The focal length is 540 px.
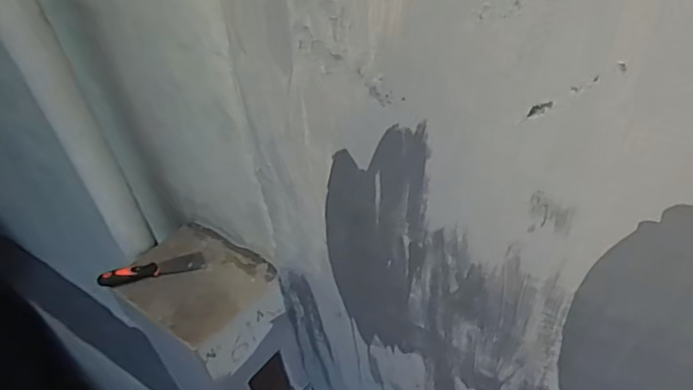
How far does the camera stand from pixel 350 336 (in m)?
1.097

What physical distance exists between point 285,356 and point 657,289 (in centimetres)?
90.0

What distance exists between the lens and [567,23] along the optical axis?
46.1cm

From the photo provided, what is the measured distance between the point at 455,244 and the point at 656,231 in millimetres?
265

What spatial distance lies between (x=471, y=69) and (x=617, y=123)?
0.495ft

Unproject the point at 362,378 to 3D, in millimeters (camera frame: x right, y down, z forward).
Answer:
(40, 406, 1167)

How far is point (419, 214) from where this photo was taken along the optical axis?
2.411 ft

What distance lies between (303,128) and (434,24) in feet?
0.976

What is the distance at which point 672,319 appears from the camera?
0.544 meters

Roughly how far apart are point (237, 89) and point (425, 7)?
37.6 cm

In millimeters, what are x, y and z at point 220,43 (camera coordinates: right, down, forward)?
(-172, -210, 806)

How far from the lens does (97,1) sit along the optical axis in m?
0.995

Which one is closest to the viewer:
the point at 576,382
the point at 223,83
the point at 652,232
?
the point at 652,232

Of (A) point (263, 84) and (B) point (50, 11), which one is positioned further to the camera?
(B) point (50, 11)

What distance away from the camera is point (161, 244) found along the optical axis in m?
1.245

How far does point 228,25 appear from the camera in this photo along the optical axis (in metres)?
0.768

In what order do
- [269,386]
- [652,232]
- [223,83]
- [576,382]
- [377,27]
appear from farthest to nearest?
[269,386] > [223,83] > [576,382] > [377,27] > [652,232]

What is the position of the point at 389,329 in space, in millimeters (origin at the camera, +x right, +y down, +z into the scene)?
(83, 251, 983)

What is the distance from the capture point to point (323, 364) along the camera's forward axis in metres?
1.261

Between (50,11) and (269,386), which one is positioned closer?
(50,11)

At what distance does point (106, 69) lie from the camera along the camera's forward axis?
43.05 inches

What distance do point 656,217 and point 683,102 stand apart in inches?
4.81
